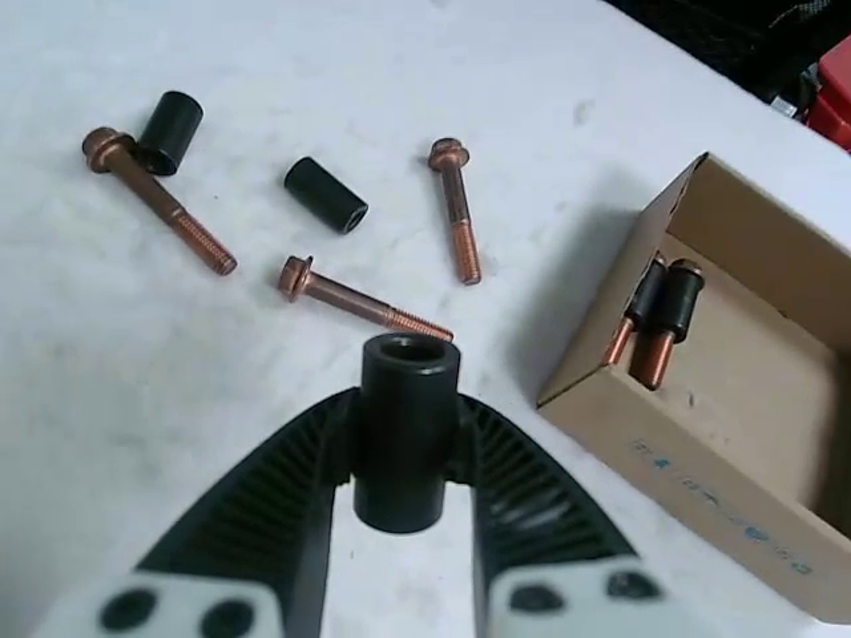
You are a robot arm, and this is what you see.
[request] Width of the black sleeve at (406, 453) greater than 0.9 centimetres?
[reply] yes
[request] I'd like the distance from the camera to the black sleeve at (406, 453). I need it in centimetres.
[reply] It's 11.9 centimetres away.
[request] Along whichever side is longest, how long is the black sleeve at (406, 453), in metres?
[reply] About 0.042 metres, I think.
